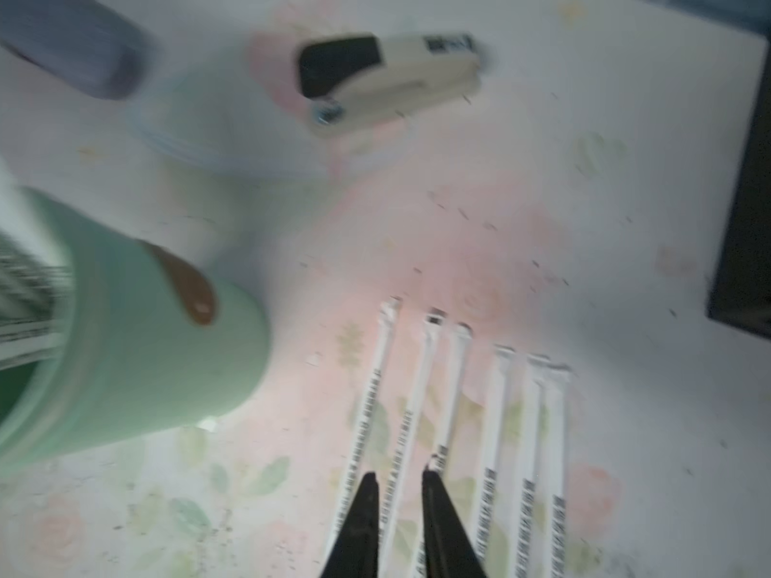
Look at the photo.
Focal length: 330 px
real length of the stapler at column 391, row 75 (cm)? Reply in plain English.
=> At full length, the stapler at column 391, row 75 measures close to 15.1 cm.
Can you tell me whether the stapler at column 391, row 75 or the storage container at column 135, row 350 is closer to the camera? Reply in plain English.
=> Measured from the camera, the closer of the stapler at column 391, row 75 and the storage container at column 135, row 350 is the storage container.
